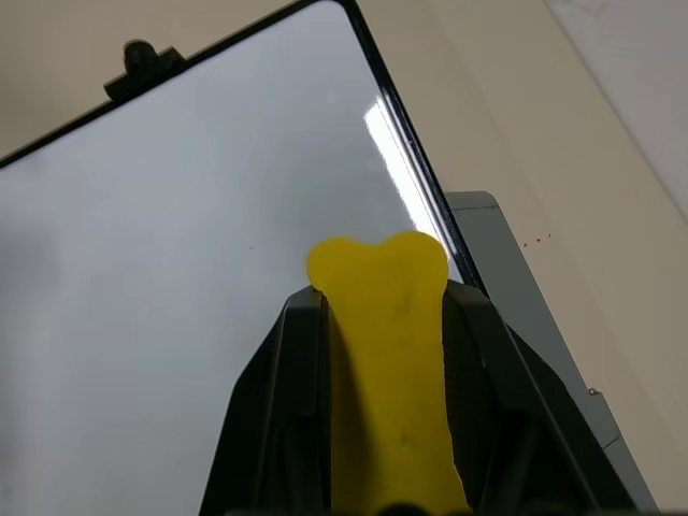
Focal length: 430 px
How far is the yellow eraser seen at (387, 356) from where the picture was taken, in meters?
It's about 0.086 meters away.

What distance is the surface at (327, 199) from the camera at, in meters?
I'd estimate 0.139 meters.

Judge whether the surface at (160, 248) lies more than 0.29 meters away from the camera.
no

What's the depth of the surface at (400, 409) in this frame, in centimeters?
That's 8.5 centimeters.

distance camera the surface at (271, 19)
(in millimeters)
It's roughly 155 millimeters from the lens.

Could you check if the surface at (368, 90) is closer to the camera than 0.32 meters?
yes

